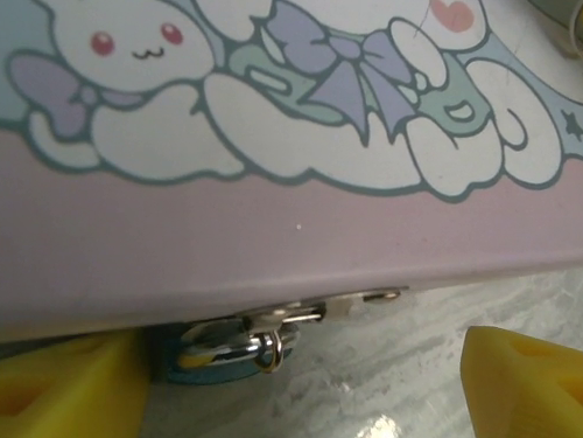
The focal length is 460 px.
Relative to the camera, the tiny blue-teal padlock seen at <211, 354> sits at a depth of 9 cm.
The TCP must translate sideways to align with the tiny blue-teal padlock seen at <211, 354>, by 2 cm left.
